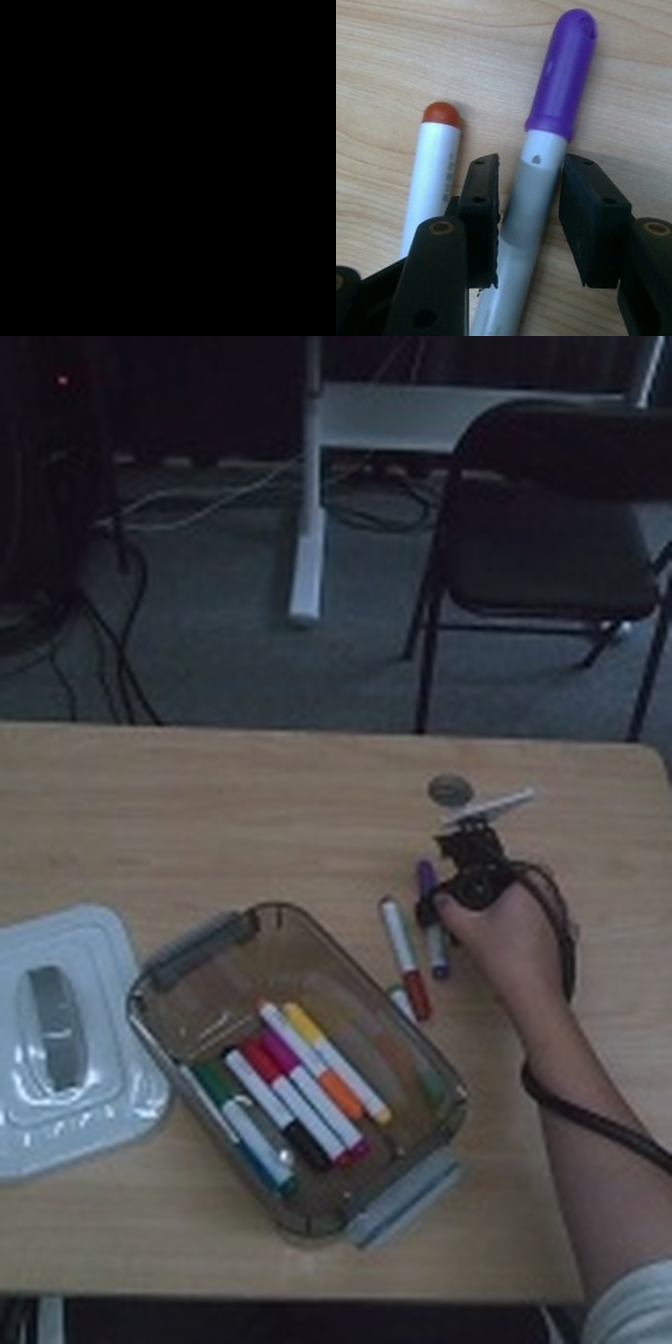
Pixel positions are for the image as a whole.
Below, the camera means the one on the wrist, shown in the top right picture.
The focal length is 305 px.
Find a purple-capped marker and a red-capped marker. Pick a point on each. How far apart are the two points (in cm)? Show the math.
Purple-capped marker: pixel (541, 168), depth: about 9.4 cm
Red-capped marker: pixel (435, 164), depth: about 11.0 cm
Gap in the image plane: about 3.6 cm
Depth gap = 11.0 - 9.4 = 1.6 cm
Straight-line distance = sqrt(gap in the image plane^2 + depth gap^2) = sqrt(3.6^2 + 1.6^2) = 3.9 cm
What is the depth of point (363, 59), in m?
0.140
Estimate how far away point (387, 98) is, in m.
0.134
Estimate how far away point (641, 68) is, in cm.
11.2
